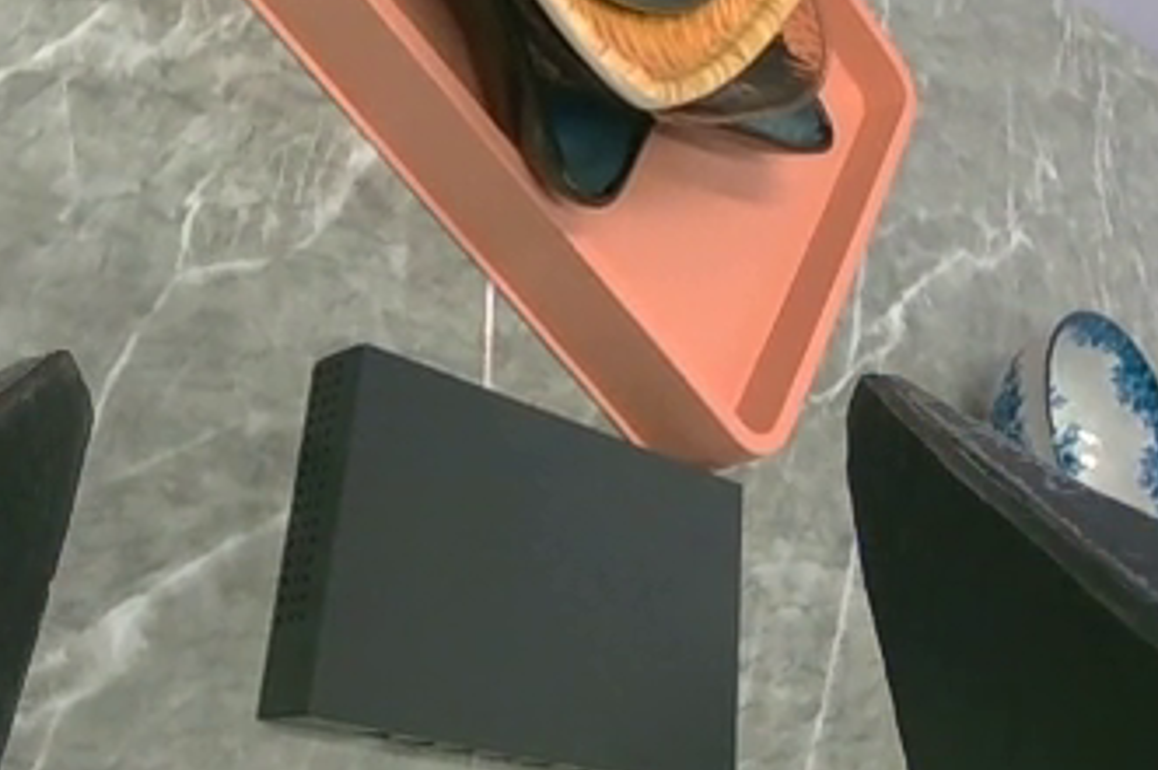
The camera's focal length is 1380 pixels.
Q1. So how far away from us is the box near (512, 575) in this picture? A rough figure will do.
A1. 39 cm

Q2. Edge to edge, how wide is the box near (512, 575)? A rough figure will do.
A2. 10 cm

